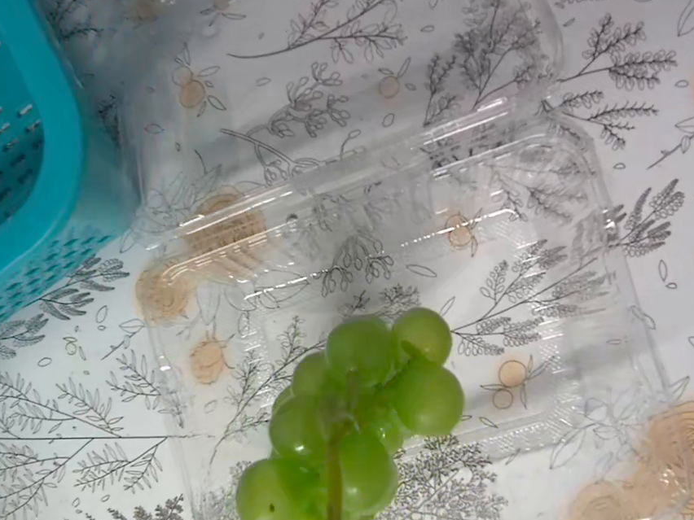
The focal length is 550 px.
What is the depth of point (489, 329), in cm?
23.8
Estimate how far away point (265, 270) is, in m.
0.26
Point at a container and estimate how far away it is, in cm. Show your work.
Location: (359, 166)
Edges: (138, 278), (596, 167)
Apparent size = √((596 − 138)² + (278 − 167)²) = 471 px
Physical size ≈ 21.3 cm
Depth = focal length × physical size / apparent size = 550 × 21.3 / 471 = 24.9 cm
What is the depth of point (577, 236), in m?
0.23
